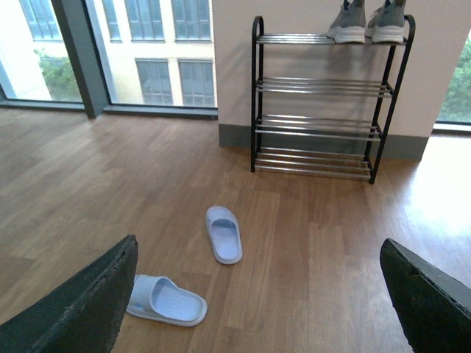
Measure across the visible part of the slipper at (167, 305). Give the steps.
True span ≈ 9.0 cm
Opposite edges: (164, 321), (172, 282)
Span in pixels = √((172 - 164)² + (321 - 282)²) = 40 px
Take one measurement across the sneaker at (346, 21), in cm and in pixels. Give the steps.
True span ≈ 9.0 cm
Opposite edges: (333, 21), (365, 21)
Span in pixels = 365 - 333 = 32 px
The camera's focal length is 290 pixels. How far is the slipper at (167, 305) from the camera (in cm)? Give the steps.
Distance from the camera = focal length × true span / span in pixels = 290 × 9.0 / 40 = 65.2 cm
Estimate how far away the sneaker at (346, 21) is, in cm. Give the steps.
Distance from the camera = focal length × true span / span in pixels = 290 × 9.0 / 32 = 81.6 cm
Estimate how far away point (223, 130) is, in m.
1.322
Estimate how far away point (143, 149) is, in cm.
134.7
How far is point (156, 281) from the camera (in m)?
0.693
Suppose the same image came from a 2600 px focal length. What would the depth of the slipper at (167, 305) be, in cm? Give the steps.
Distance from the camera = focal length × true span / span in pixels = 2600 × 9.0 / 40 = 585.0 cm
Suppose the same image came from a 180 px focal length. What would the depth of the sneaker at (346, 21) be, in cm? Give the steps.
Distance from the camera = focal length × true span / span in pixels = 180 × 9.0 / 32 = 50.6 cm
